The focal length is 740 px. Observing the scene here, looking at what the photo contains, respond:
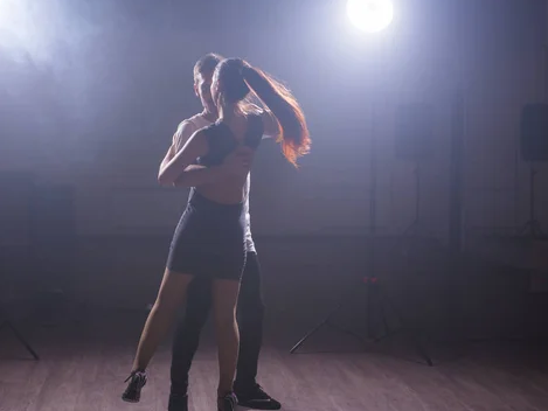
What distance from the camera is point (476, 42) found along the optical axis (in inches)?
263

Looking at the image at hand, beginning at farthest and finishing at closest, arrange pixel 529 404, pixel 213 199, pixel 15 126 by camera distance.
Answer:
pixel 15 126 > pixel 529 404 > pixel 213 199

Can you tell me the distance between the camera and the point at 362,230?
6.59 m

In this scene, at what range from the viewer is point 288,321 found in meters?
4.95

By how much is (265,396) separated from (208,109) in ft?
4.10

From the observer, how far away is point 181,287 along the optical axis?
278 cm

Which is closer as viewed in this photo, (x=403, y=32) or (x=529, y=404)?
(x=529, y=404)

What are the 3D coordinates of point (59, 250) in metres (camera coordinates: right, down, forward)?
(-1.66, 0.35, 5.72)

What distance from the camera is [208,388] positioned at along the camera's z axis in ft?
11.2

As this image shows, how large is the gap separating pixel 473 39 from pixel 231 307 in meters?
4.69

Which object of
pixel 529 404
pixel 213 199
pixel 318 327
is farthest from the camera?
pixel 318 327

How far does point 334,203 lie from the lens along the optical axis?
6.55 meters

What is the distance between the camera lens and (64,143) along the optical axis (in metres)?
5.98

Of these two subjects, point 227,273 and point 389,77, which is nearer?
point 227,273

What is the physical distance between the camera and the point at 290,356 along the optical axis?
401cm

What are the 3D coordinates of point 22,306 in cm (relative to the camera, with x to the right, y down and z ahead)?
(-179, 72, 525)

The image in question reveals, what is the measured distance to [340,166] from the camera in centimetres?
660

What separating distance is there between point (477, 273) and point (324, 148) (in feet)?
5.70

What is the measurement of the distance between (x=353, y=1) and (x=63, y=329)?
2655 millimetres

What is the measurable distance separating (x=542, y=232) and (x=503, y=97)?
1297mm

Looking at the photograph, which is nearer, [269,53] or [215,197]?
[215,197]

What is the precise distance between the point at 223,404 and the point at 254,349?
0.35m

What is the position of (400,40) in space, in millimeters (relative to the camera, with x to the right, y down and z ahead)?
(1109, -1454, 6591)
